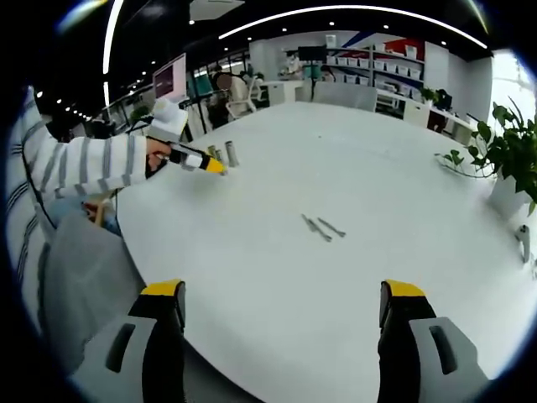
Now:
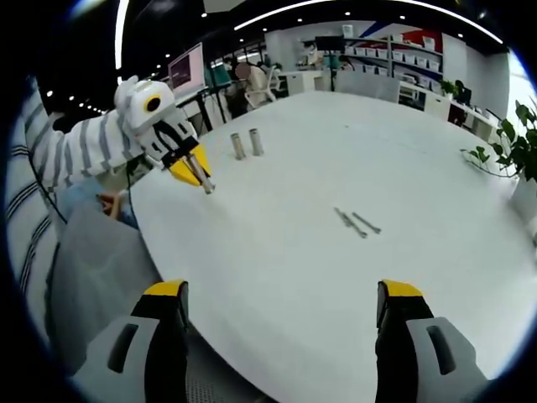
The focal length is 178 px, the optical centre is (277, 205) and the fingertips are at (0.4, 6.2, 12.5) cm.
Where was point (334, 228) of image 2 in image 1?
[300, 233]
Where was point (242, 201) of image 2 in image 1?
[218, 211]
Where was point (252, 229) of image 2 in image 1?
[226, 236]
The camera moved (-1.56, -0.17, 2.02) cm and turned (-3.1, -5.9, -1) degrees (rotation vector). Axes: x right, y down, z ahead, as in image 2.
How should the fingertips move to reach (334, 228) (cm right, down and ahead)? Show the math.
In image 1: (300, 233)
Lens distortion: too large to triangulate
Depth by eye ≈ 23.6 cm
Right of the camera ≈ 7.9 cm
Down from the camera ≈ 3.3 cm
From the fingertips = (right, down, depth) − fingertips = (7.9, 3.3, 23.6) − (0.4, 6.2, 12.5) = (7.5, -2.9, 11.1) cm
Would closing now pinch that exact spot? no
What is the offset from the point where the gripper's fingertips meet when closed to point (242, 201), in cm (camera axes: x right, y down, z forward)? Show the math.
In image 1: (218, 211)
Lens distortion: small
With the camera's turn undone = (218, 211) rotated by (3.1, 5.9, 1) degrees = (238, 200)
Parallax in x = 238 − 242 = -4 px, too small to triangulate
Depth by eye ≈ 30.5 cm
Right of the camera ≈ -6.0 cm
Down from the camera ≈ -0.5 cm
From the fingertips = (right, down, depth) − fingertips = (-6.0, -0.5, 30.5) − (0.4, 6.2, 12.5) = (-6.4, -6.7, 18.0) cm
Would closing now pinch that exact spot? no
